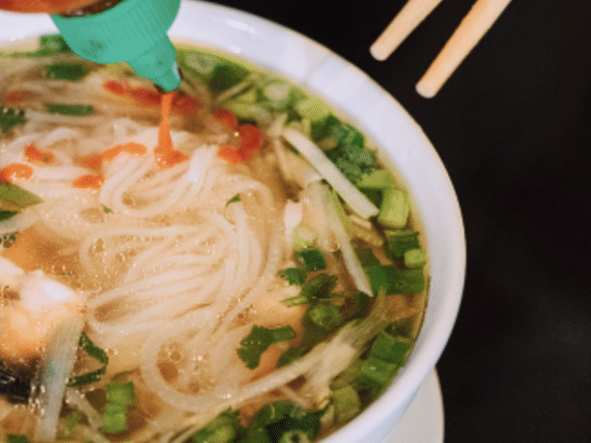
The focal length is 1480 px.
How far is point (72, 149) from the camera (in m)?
0.492
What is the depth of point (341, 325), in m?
0.432
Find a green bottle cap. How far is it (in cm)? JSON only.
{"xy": [132, 28], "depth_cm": 39.4}
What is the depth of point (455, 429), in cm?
46.2
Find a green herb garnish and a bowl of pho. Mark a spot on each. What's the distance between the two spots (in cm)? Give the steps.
Green herb garnish: pixel (262, 343), depth ≈ 42.6 cm
Bowl of pho: pixel (109, 287), depth ≈ 44.0 cm
Offset across the image ≈ 4.7 cm
Depth offset = 44.0 − 42.6 = 1.4 cm
Total distance = √(offset across the image² + depth offset²) = √(4.7² + 1.4²) = 4.9 cm
